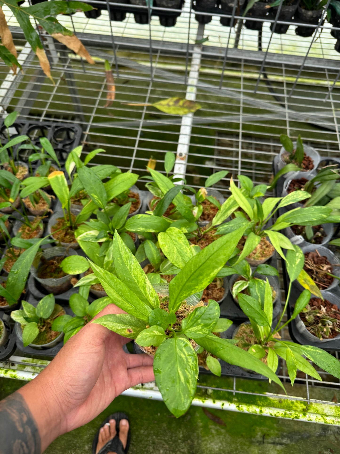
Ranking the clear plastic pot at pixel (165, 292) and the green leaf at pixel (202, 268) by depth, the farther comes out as the clear plastic pot.
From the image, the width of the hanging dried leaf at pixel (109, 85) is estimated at 1.9 centimeters.
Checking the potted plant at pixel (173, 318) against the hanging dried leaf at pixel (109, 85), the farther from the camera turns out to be the hanging dried leaf.
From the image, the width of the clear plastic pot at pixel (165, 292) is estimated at 9.9 centimeters.
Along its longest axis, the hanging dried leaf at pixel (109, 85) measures 10.7 centimeters.
